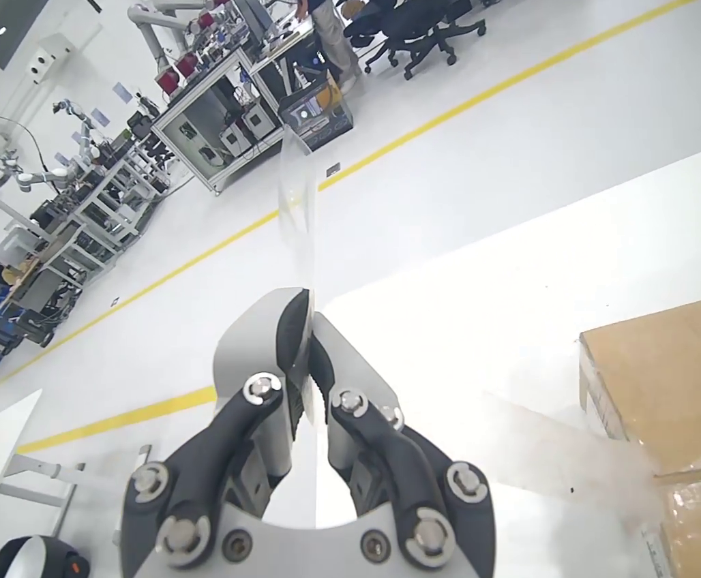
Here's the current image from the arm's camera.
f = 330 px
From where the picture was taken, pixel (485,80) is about 91.3 in away.
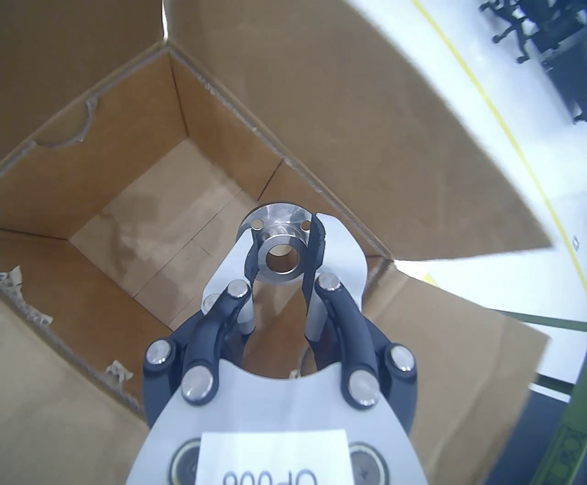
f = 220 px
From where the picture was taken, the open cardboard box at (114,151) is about 9.7 in away.
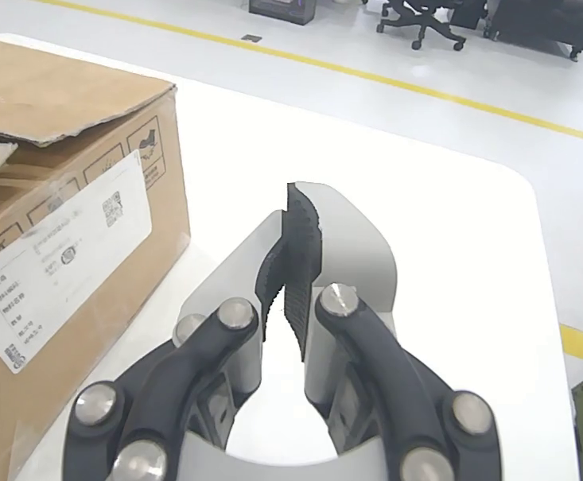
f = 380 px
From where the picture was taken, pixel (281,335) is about 13.2 in away.
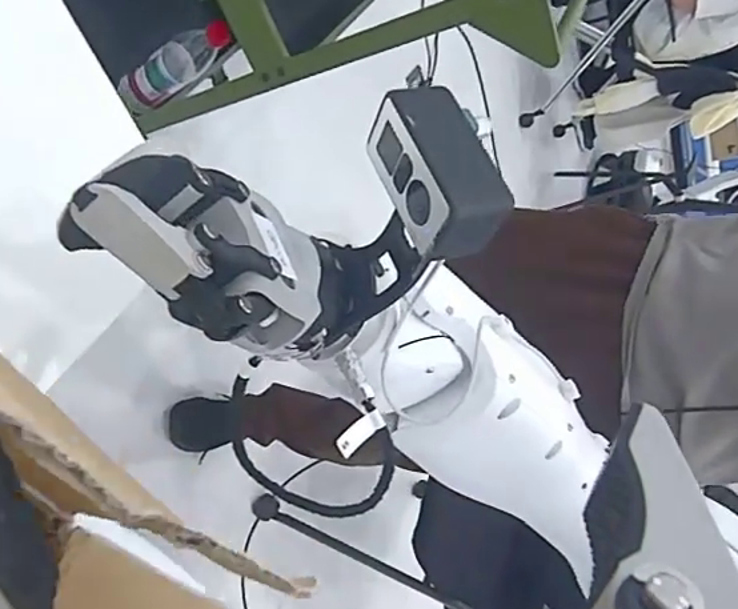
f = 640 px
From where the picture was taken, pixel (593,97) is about 126.8 in away.
